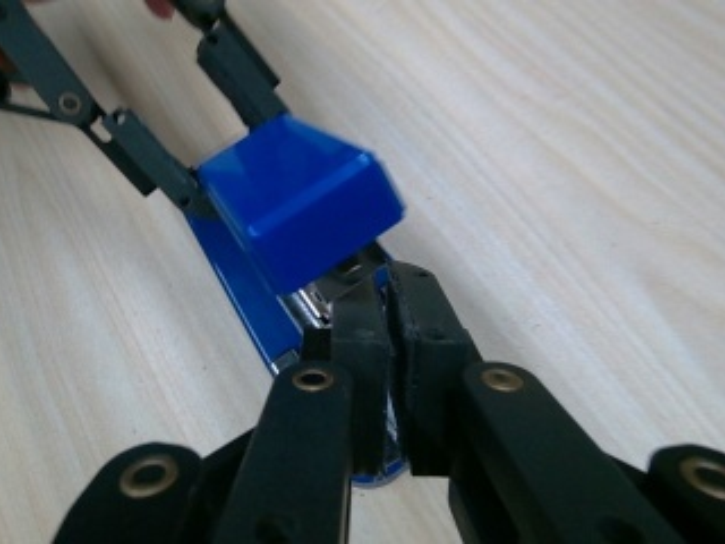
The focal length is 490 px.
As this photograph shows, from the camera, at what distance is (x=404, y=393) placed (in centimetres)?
8.2

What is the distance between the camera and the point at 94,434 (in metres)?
0.166

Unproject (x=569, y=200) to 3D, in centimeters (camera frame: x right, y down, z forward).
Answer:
(7.7, -2.7, 18.7)

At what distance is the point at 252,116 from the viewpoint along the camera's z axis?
0.143 metres

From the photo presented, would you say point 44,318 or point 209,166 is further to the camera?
point 44,318

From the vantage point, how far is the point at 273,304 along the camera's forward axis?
0.549 feet

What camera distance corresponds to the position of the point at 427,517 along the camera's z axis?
154 millimetres

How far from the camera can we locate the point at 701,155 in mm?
190

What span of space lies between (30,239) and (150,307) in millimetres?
63

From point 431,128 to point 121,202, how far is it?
13.0 cm

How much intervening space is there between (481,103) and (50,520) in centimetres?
22.0

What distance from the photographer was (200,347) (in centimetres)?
17.4

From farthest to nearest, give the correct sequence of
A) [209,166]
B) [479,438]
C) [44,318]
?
[44,318] → [209,166] → [479,438]

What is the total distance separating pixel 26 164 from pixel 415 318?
0.668 feet

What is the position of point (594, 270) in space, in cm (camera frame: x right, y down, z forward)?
(8.2, 0.0, 17.7)

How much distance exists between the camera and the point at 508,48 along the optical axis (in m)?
0.210

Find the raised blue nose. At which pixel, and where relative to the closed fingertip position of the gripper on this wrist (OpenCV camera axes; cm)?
(300, 198), offset (-1.6, -2.4, -0.9)

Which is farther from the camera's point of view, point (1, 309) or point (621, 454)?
point (1, 309)
